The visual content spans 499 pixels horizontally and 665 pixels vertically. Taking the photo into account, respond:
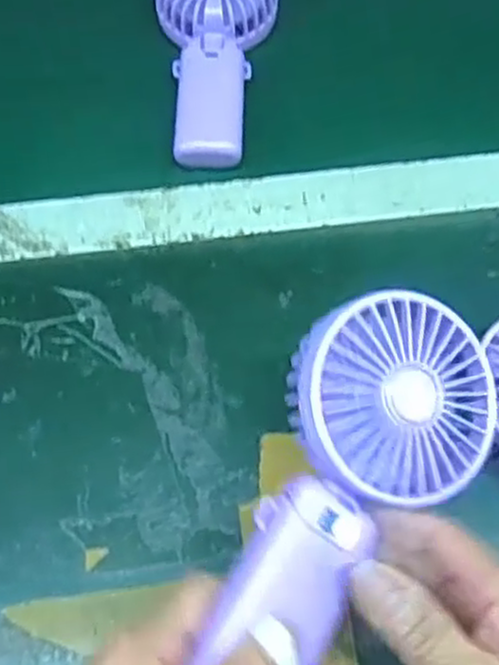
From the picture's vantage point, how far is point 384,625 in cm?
28.2

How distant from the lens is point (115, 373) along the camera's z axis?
0.437 metres

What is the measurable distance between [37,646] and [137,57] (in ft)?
2.084

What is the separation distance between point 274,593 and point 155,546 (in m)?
0.129

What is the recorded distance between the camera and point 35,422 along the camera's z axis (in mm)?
425

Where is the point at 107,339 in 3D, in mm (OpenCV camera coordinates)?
(-85, 4, 446)

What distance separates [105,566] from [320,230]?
0.769 ft

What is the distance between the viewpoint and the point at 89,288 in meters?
0.459

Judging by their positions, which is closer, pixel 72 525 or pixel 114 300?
pixel 72 525

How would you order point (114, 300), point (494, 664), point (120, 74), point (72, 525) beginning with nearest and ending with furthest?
point (494, 664) < point (72, 525) < point (114, 300) < point (120, 74)

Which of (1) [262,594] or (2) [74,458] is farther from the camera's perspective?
(2) [74,458]

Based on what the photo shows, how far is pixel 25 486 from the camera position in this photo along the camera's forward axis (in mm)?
411

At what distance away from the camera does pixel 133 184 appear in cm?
85.2

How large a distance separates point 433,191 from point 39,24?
51.0 centimetres

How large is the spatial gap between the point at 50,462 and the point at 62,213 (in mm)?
158

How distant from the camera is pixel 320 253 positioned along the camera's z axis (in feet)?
1.536

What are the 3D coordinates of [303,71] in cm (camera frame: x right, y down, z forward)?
(6.3, -30.4, 85.3)

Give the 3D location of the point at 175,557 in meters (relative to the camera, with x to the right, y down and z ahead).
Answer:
(-0.039, 0.117, 0.399)

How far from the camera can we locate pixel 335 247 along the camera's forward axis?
47.1 cm

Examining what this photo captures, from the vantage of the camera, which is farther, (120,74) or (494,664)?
(120,74)

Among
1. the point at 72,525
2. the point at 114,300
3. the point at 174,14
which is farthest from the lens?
the point at 174,14

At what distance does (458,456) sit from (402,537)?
0.134 feet

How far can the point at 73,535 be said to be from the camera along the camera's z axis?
40.2cm
